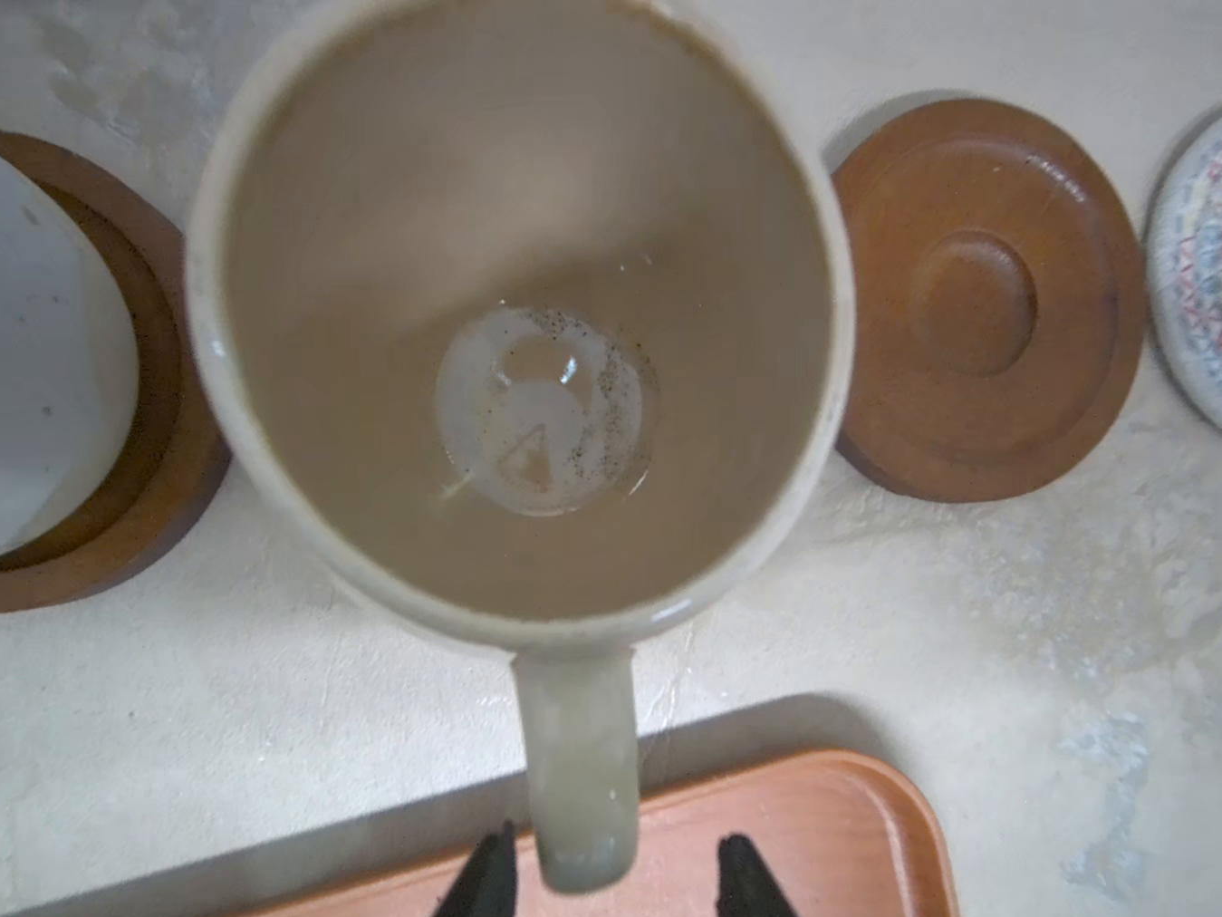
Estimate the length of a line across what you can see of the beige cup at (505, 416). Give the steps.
Physical size ~ 8.1 cm
Edge pixels: (317, 553), (827, 182)
Size in the image = sqrt((827 - 317)**2 + (553 - 182)**2) = 631 px
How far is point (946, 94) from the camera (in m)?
0.187
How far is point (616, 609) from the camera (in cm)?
8.2
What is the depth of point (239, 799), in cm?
16.3
